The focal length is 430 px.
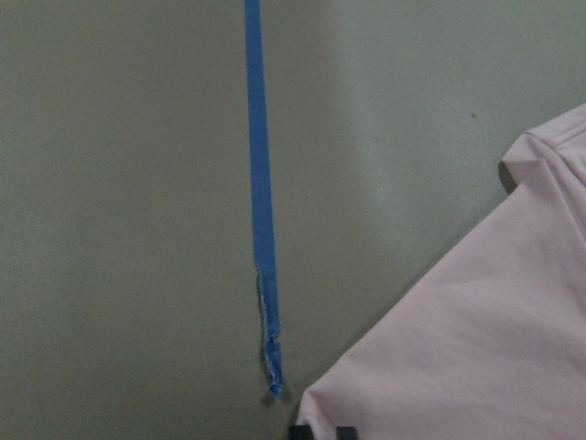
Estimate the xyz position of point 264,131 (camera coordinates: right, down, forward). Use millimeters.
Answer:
(-16, -49, 231)

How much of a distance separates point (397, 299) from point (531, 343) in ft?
0.189

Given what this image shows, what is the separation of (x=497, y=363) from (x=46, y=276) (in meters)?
0.199

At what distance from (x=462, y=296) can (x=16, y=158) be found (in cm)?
23.1

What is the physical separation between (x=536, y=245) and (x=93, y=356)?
0.204 meters

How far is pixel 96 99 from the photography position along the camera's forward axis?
24.0cm

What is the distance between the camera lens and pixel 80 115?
235 mm

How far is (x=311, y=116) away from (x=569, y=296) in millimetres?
153

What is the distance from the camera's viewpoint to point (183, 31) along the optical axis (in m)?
0.267

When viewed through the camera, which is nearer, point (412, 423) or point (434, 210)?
point (412, 423)

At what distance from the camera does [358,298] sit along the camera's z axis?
0.619ft

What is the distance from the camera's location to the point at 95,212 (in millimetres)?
207

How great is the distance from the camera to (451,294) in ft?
0.621

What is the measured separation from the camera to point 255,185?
0.215 m

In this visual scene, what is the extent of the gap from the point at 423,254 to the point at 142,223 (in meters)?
0.134

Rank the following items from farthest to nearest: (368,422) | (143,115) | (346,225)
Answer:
1. (143,115)
2. (346,225)
3. (368,422)

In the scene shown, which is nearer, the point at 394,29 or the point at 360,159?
the point at 360,159

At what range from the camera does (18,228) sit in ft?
0.662

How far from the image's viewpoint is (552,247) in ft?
0.660

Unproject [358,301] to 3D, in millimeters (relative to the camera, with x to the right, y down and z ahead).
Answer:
(29, 35, 188)

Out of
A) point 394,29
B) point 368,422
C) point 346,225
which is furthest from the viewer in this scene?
point 394,29

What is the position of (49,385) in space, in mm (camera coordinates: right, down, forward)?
(-97, 65, 170)

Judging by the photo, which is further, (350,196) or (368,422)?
(350,196)
